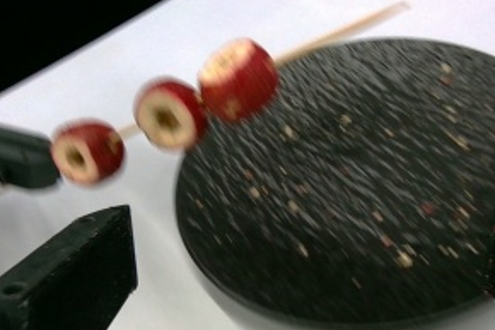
Question: Would you advise leaving a smaller empty area for the red fruit located at column 87, row 144 than for the round black plate located at column 342, row 192 on a desk?
Answer: Yes.

Question: From the point of view of a person staring straight into this camera, is the red fruit located at column 87, row 144 toward their left or right?
Answer: Right.

Question: If a curtain were drawn across the photo starting from the left edge, would the red fruit located at column 87, row 144 be hidden before the centre is?
Answer: Yes.

